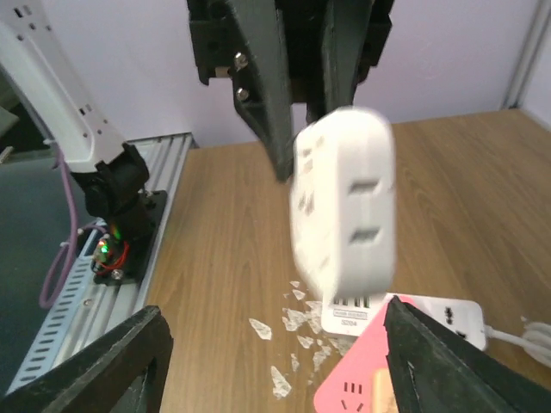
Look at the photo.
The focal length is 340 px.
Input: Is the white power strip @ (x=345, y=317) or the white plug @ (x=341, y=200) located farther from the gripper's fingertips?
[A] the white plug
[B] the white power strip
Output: B
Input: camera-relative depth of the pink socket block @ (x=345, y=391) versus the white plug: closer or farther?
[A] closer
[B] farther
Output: B
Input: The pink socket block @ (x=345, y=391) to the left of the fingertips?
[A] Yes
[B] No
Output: B
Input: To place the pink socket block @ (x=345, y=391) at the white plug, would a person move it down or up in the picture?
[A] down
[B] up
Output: B
